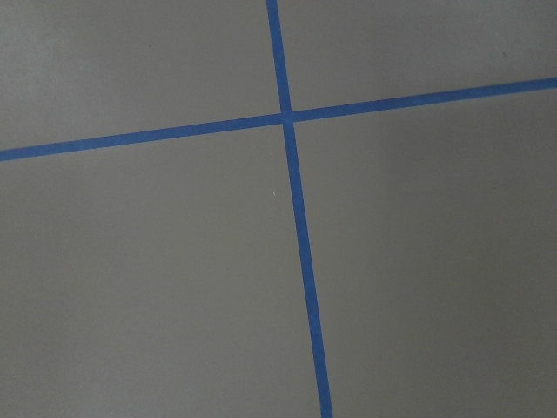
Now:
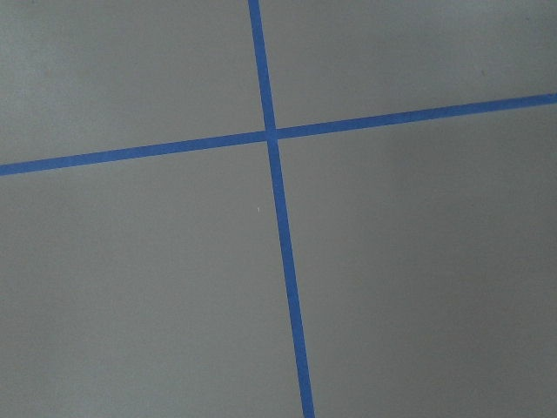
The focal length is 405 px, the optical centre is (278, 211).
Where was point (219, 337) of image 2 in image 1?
[234, 324]
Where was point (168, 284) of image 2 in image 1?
[182, 270]
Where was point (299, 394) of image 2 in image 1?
[316, 383]
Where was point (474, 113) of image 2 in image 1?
[496, 95]
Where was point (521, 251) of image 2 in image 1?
[545, 236]
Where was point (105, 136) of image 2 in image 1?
[118, 119]
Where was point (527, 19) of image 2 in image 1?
out of view
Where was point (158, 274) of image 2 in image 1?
[172, 260]
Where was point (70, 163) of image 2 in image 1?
[82, 147]
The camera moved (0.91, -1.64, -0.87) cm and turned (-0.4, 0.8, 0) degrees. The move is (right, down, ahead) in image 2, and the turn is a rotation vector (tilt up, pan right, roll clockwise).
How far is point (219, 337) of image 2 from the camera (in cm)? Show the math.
In image 1: (234, 324)
Lens distortion: small
Corrected for the turn = (234, 324) rotated by (0.4, -0.8, 0) degrees = (228, 321)
Disparity in y = 321 - 337 = -16 px
Pixels from centre = 321 - 211 = 110 px
Depth = (focal length × move down - pixels from centre × move ahead) / disparity = (405 × (-1.64) - 110 × (-0.87)) / (-16) = (-664.2 - (-95.7)) / (-16) = -568.5 / (-16) = 35.5 cm
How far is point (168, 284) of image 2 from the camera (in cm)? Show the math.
In image 1: (182, 270)
Lens distortion: small
Corrected for the turn = (182, 270) rotated by (0.4, -0.8, 0) degrees = (176, 267)
Disparity in y = 267 - 284 = -17 px
Pixels from centre = 267 - 211 = 56 px
Depth = (focal length × move down - pixels from centre × move ahead) / disparity = (405 × (-1.64) - 56 × (-0.87)) / (-17) = (-664.2 - (-48.72)) / (-17) = -615.48 / (-17) = 36.2 cm
